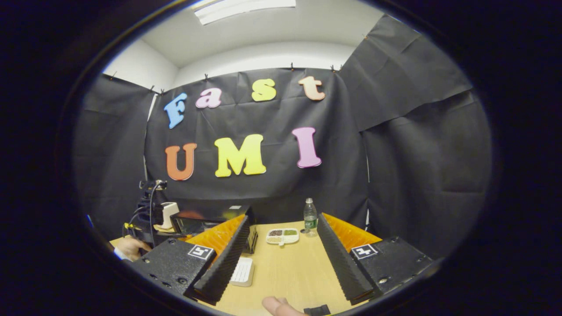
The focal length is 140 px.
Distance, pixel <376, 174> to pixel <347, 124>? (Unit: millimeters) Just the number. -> 454
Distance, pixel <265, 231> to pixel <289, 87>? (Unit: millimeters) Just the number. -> 1180
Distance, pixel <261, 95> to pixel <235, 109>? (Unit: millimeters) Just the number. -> 236
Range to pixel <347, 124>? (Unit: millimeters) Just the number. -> 928
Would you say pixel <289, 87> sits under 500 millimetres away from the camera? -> no
